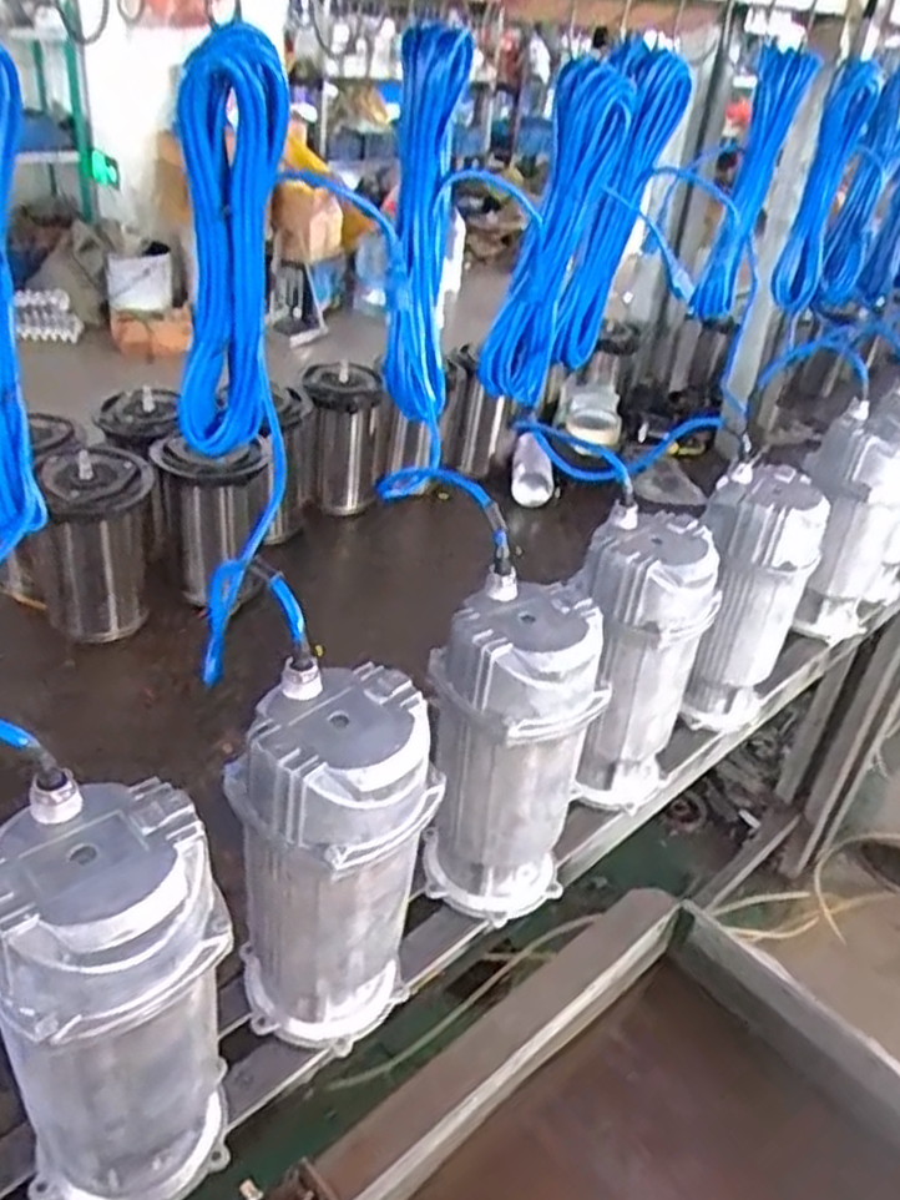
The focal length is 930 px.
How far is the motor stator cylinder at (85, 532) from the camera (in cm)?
112.0
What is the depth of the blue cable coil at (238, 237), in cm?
79.7
